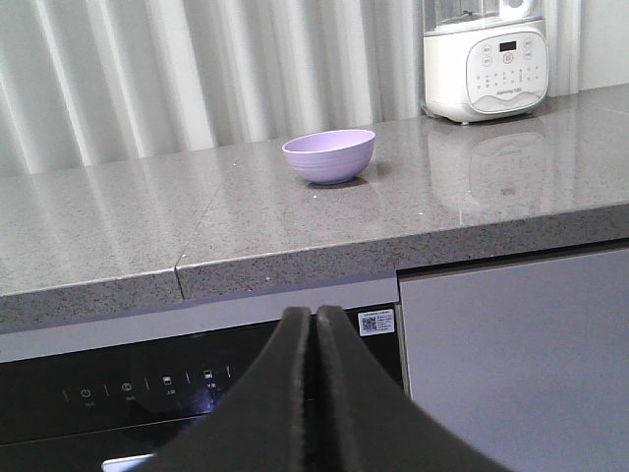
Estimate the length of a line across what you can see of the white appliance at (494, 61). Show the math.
Physical span ≈ 22.5 cm
Edge pixels: (424, 61), (547, 61)
Span in the image = 547 − 424 = 123 px
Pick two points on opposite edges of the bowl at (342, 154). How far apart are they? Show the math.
Physical span ≈ 11.7 cm
Edge pixels: (290, 165), (373, 149)
Span in the image = √((373 − 290)² + (165 − 149)²) = 85 px
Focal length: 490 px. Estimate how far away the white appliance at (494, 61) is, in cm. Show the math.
Distance = focal length × physical span / span in the image = 490 × 22.5 / 123 = 89.6 cm
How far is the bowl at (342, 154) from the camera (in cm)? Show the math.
Distance = focal length × physical span / span in the image = 490 × 11.7 / 85 = 67.4 cm
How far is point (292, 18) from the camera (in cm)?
104.0
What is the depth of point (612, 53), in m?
1.07
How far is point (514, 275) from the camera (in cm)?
53.5
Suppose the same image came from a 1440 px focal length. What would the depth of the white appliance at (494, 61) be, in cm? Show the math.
Distance = focal length × physical span / span in the image = 1440 × 22.5 / 123 = 263.4 cm
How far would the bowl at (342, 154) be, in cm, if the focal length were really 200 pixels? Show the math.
Distance = focal length × physical span / span in the image = 200 × 11.7 / 85 = 27.5 cm
